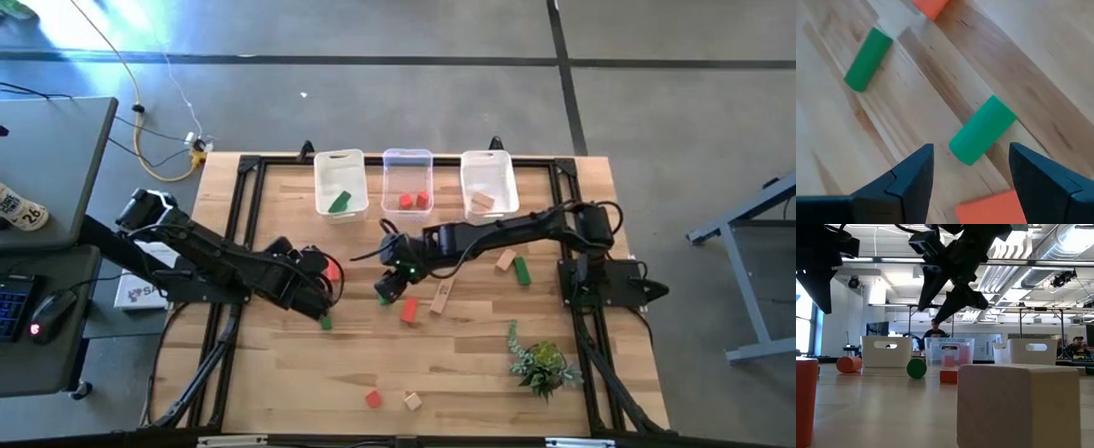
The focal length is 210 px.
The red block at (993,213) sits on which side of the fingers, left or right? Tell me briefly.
The answer is right.
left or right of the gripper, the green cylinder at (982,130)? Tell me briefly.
My answer: right.
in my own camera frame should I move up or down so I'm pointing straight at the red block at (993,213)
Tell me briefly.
Head down to aim at the red block at (993,213).
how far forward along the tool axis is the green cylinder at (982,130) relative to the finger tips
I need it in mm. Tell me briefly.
70mm from the fingertips.
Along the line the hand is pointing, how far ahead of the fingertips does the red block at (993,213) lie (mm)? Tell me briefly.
About 48mm.
